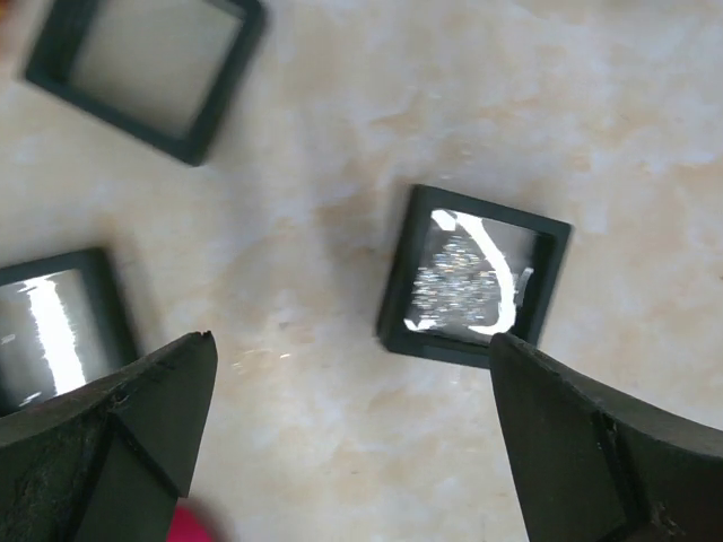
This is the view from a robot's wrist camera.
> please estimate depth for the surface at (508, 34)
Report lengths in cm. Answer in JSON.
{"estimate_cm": 21.2}
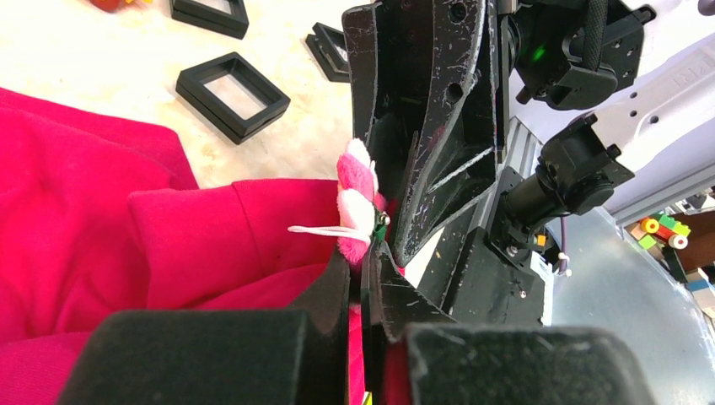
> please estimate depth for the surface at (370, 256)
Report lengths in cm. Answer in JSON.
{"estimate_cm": 12.8}
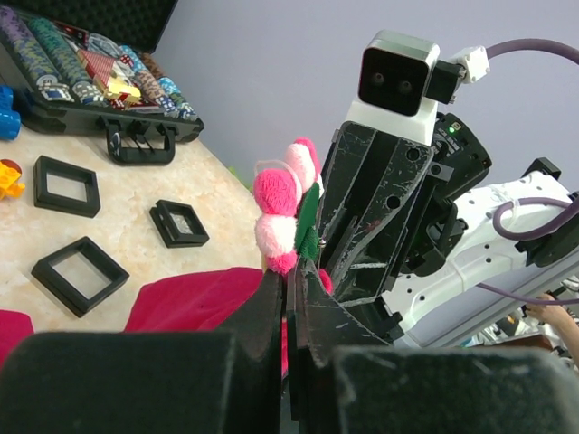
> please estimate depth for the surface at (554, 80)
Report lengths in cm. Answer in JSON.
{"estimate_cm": 67.7}
